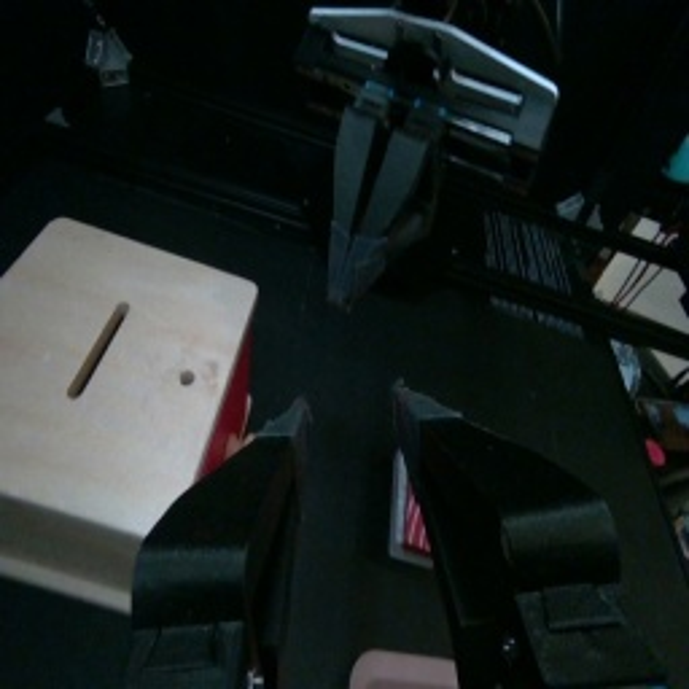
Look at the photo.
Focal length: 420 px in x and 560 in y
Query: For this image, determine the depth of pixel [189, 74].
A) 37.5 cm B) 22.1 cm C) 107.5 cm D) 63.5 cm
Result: D) 63.5 cm
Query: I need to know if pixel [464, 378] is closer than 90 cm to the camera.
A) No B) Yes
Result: B) Yes
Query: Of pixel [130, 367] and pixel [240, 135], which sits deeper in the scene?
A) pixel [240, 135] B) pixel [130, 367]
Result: A) pixel [240, 135]
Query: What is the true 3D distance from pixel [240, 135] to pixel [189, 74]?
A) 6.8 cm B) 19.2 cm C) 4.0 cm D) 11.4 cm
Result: D) 11.4 cm
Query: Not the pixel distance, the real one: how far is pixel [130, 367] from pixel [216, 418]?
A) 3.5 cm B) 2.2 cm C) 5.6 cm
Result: C) 5.6 cm
